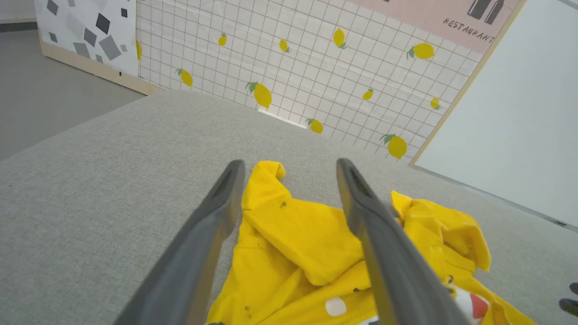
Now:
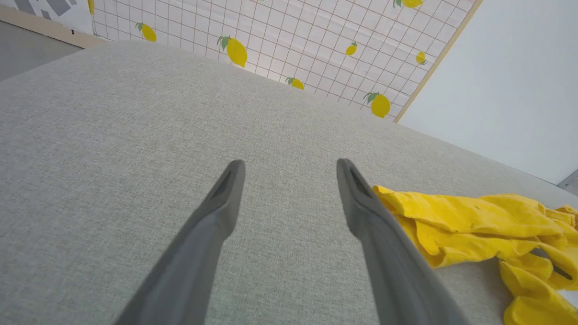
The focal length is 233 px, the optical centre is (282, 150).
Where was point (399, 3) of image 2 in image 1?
[412, 55]
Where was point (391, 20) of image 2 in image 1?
[404, 70]
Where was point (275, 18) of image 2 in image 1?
[298, 67]
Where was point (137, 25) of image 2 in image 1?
[177, 70]
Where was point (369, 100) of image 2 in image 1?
[386, 141]
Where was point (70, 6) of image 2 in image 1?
[121, 53]
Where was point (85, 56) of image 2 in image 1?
[145, 105]
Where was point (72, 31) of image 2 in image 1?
[120, 73]
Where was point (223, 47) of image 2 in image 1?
[251, 90]
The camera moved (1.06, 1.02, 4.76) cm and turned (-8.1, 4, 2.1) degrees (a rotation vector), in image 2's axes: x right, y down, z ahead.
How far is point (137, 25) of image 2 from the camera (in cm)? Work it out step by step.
Match in image 1: (177, 70)
Lens distortion: small
Corrected for the turn = (177, 70) rotated by (8.1, -4, -2.1) degrees = (146, 32)
Parallax in x = 146 − 137 = 9 px, too small to triangulate
Estimated depth ≈ 86.1 cm
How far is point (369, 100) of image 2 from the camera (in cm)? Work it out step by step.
Match in image 1: (386, 141)
Lens distortion: small
Corrected for the turn = (386, 141) rotated by (8.1, -4, -2.1) degrees = (368, 105)
Parallax in y = 105 − 100 = 5 px, too small to triangulate
Estimated depth ≈ 91.7 cm
